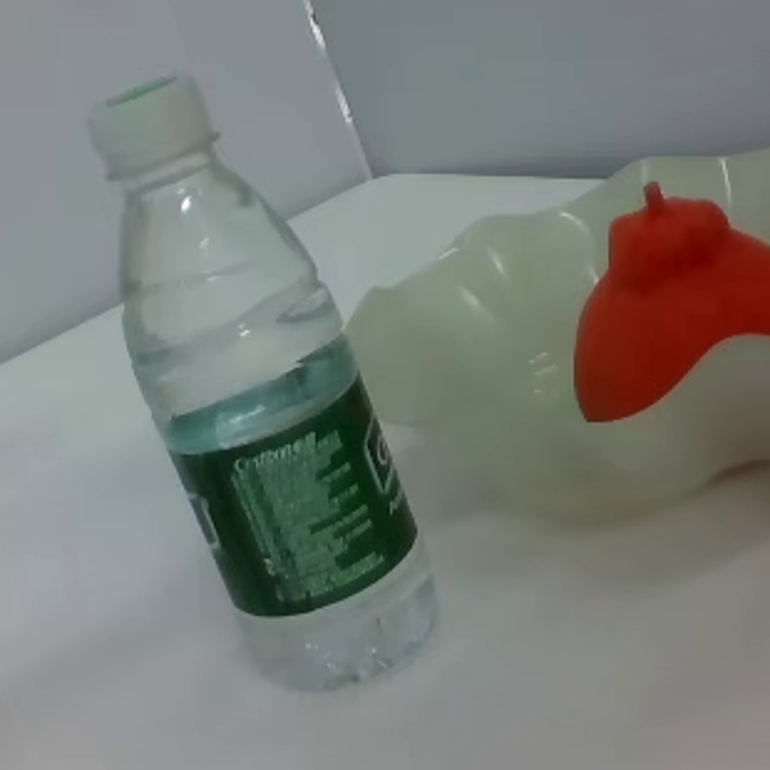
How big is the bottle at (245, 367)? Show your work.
Real size ≈ 17.6 cm
Opposite edges: (135, 90), (369, 675)
Size in pixels = √((369 - 135)² + (675 - 90)²) = 630 px
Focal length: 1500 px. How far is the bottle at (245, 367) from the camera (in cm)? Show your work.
Depth = focal length × real size / size in pixels = 1500 × 17.6 / 630 = 41.9 cm
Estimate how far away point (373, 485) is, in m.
0.416
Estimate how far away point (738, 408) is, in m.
0.423
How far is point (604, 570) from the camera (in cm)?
44.0
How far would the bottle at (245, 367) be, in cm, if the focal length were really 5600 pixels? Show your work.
Depth = focal length × real size / size in pixels = 5600 × 17.6 / 630 = 156.4 cm
